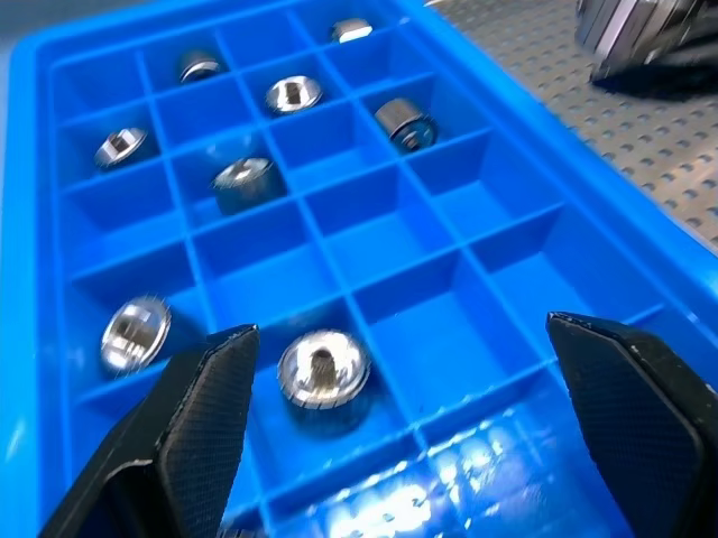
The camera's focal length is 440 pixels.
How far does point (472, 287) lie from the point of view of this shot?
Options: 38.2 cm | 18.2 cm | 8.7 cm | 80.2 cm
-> 18.2 cm
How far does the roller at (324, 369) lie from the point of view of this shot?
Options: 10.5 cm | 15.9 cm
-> 15.9 cm
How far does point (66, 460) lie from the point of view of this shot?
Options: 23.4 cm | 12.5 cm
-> 12.5 cm
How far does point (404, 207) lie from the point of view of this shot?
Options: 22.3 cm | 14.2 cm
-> 22.3 cm
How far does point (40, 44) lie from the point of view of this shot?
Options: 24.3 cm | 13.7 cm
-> 24.3 cm
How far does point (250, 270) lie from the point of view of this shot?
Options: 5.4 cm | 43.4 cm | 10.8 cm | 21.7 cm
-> 21.7 cm
